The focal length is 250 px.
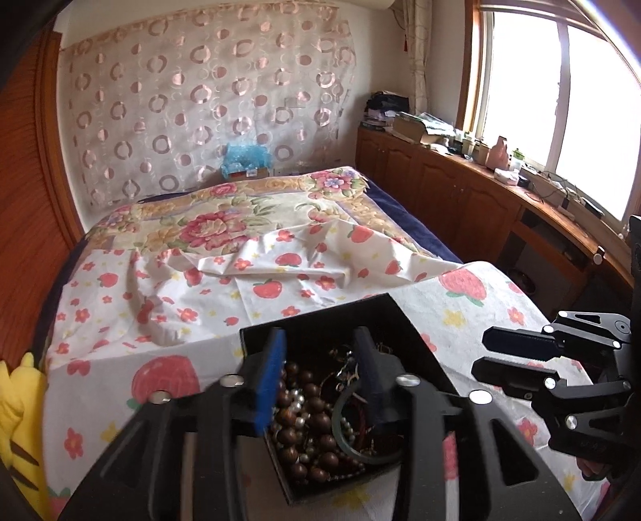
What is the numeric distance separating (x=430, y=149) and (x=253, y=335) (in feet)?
5.243

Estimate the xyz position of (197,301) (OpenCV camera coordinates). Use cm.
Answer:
(-32.0, 7.4, 58.6)

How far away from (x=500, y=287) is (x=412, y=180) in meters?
1.436

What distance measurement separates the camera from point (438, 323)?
0.255 metres

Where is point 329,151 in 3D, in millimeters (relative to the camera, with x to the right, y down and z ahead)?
(78, -1023, 1913)

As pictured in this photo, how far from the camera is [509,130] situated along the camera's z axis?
3.755 ft

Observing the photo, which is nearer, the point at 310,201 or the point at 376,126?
the point at 310,201

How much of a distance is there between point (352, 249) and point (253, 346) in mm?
596

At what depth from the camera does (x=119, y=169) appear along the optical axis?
125.7 cm

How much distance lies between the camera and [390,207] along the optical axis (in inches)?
42.69

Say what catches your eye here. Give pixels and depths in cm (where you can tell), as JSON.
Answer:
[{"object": "dark green bangle", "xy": [361, 445]}, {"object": "yellow plush toy", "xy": [16, 405]}, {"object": "bed", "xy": [224, 225], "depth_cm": 91.0}]

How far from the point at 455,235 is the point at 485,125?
1012mm

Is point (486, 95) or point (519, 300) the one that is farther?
point (486, 95)

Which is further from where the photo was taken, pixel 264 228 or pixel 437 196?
pixel 437 196

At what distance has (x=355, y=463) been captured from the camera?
0.137 metres

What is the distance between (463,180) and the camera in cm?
116.0

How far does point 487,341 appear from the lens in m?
0.132

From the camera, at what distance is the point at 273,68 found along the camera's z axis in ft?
4.303
